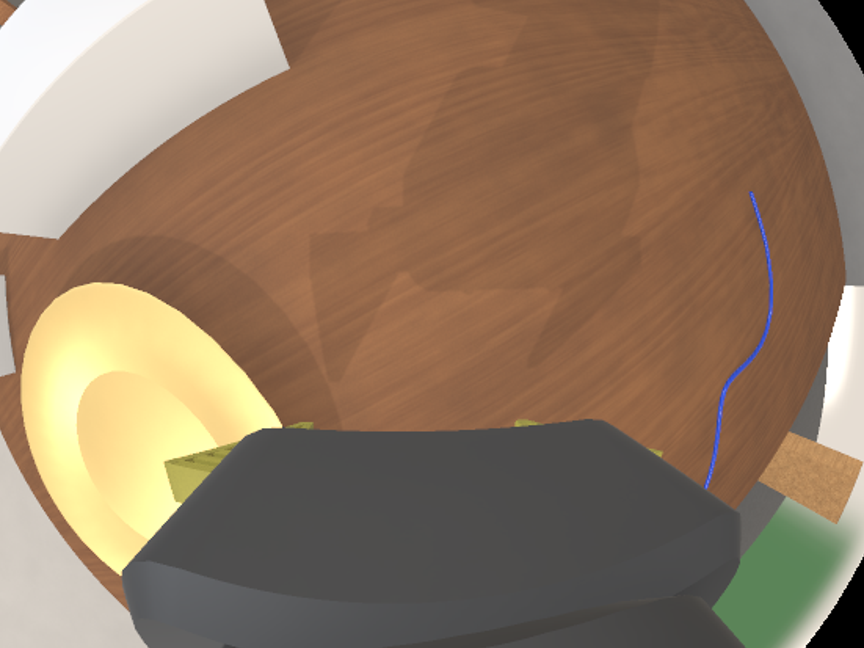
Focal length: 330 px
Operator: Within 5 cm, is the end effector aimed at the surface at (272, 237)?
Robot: Nope.
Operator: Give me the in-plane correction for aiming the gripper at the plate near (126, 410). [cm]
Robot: left 14.0, down 0.6
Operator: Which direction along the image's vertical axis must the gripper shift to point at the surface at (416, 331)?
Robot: up
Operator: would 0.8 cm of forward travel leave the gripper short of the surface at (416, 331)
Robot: Yep.
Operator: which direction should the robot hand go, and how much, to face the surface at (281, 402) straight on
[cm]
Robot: left 5.5, up 0.4
